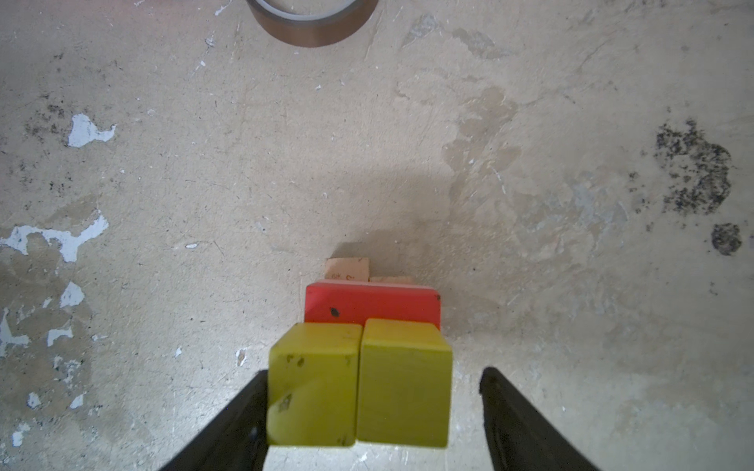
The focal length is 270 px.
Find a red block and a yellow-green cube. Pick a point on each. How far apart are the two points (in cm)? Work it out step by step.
Red block: pixel (339, 301), depth ~ 11.7 cm
Yellow-green cube: pixel (312, 375), depth ~ 8.5 cm
Gap across the image ~ 1.5 cm
Depth gap = 11.7 - 8.5 = 3.2 cm
Total distance = sqrt(gap across the image**2 + depth gap**2) = sqrt(1.5**2 + 3.2**2) = 3.5 cm
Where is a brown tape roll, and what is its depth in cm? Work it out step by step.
Pixel: (299, 30)
Edge pixels: (259, 23), (364, 23)
Span in the image = 364 - 259 = 105 px
Actual span ~ 6.7 cm
Depth = focal length * actual span / span in the image = 270 * 6.7 / 105 = 17.2 cm
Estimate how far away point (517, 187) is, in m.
0.165
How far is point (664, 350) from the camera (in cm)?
15.6
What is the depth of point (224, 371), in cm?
15.8
